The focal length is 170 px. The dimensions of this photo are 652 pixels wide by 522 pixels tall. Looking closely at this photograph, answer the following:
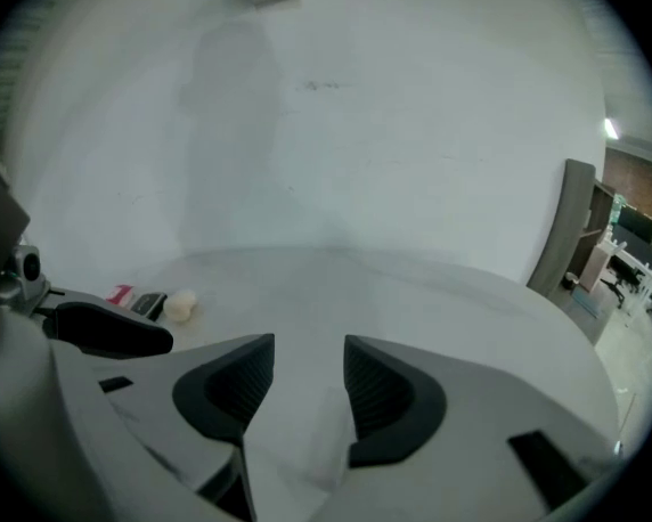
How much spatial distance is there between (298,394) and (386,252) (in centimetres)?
28.6

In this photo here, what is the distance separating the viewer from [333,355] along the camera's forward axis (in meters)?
0.169

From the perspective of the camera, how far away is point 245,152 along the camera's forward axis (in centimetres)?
26.1

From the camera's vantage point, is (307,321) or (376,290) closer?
(307,321)

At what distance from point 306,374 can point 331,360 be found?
2.9 cm

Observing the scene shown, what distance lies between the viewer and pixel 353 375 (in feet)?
0.311

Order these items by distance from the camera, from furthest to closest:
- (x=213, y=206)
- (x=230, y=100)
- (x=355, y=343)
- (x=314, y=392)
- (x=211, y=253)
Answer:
1. (x=211, y=253)
2. (x=213, y=206)
3. (x=230, y=100)
4. (x=314, y=392)
5. (x=355, y=343)

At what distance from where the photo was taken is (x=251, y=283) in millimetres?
272

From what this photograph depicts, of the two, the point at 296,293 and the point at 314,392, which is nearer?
the point at 314,392

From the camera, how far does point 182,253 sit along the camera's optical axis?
36.3 cm

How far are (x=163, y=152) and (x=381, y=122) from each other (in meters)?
0.449

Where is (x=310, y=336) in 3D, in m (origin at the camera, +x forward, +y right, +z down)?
(0.189, -0.017, 0.088)

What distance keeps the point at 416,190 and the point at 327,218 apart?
18.6 cm

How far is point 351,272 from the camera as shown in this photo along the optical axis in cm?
28.6

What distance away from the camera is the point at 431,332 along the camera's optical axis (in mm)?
181

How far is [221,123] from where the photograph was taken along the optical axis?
0.739 ft

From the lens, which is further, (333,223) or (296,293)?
(333,223)

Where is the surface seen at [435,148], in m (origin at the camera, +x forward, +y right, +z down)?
(0.258, 0.214, -0.208)

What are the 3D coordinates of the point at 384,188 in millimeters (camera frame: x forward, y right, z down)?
(301, 114, -136)

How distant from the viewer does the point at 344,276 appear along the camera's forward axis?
279mm

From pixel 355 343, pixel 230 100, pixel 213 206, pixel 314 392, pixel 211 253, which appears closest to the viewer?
pixel 355 343

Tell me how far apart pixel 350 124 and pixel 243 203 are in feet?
0.838

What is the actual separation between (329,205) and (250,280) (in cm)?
20.4
